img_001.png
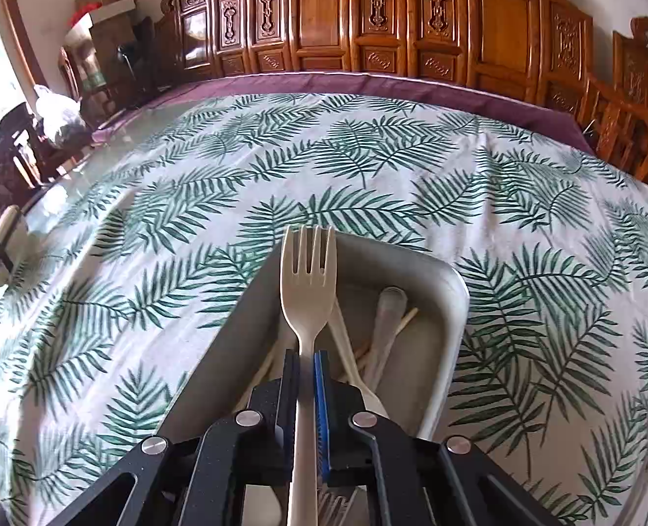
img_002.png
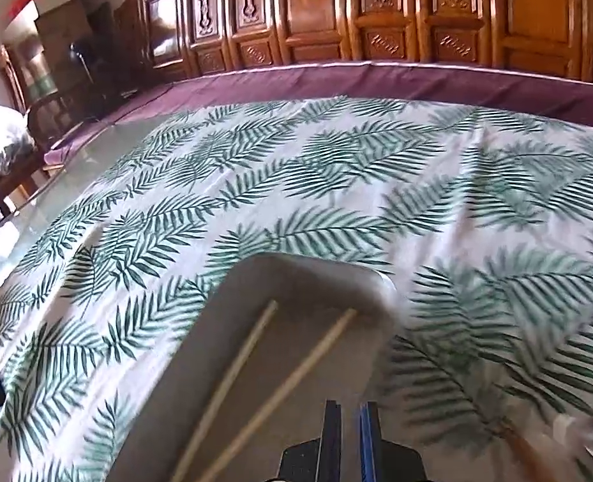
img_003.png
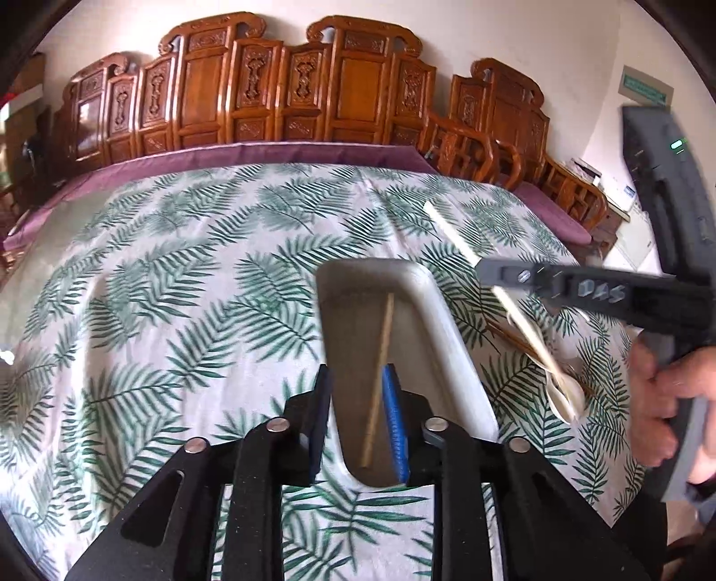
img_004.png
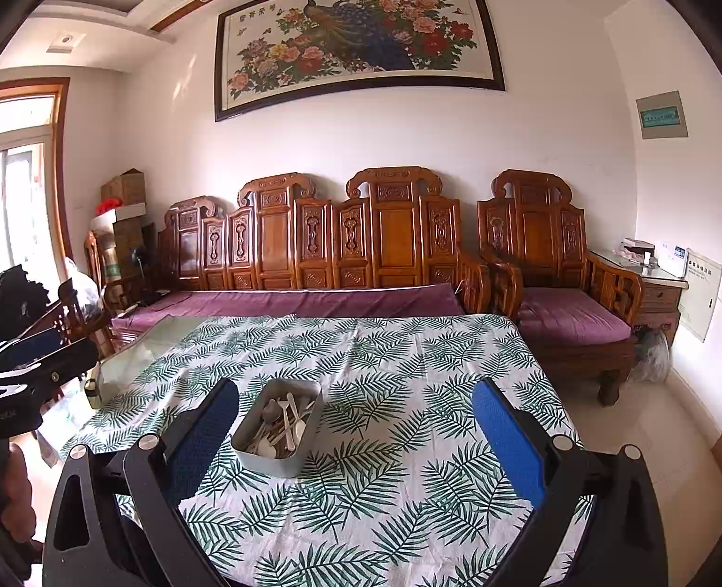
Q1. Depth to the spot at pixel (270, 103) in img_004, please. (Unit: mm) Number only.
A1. 1433

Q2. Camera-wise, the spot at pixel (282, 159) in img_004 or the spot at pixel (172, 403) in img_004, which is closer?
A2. spot at pixel (172, 403) in img_004

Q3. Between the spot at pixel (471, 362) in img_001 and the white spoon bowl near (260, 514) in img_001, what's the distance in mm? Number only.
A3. 164

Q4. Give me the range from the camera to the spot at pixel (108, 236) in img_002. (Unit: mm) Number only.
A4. 485

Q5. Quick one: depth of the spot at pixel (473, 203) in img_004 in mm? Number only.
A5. 1469

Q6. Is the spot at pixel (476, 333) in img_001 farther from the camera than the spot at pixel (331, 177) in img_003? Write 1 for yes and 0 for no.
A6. 0

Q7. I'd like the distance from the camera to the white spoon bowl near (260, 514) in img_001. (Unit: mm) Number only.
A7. 119

